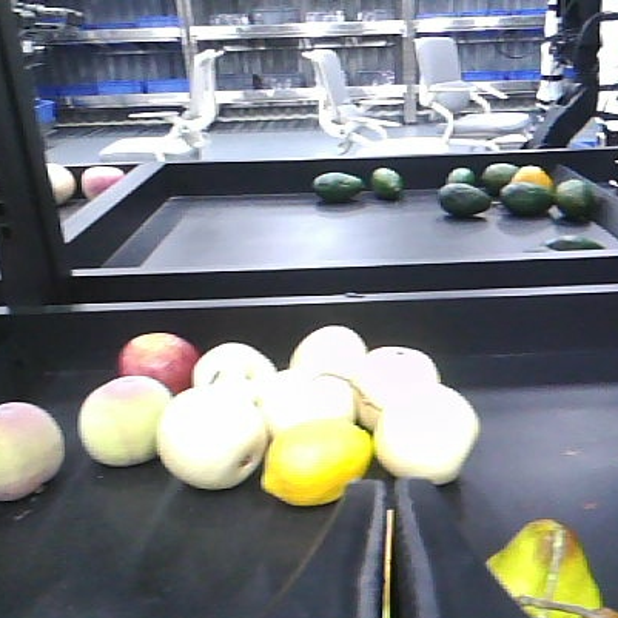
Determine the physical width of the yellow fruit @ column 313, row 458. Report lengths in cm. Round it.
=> That'd be about 8 cm.
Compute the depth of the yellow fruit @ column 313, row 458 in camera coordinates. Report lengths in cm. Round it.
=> Roughly 57 cm.
